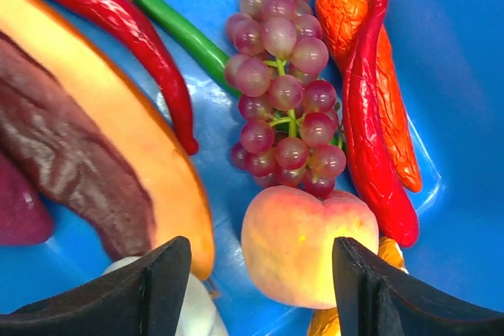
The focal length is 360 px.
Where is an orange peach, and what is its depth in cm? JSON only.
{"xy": [305, 241], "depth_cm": 18.0}
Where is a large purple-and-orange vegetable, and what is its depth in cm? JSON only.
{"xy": [54, 148], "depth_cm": 18.7}
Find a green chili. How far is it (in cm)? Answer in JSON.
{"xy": [189, 36], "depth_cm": 19.5}
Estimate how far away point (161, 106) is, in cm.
21.0
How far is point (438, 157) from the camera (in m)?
0.255
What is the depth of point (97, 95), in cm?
18.0
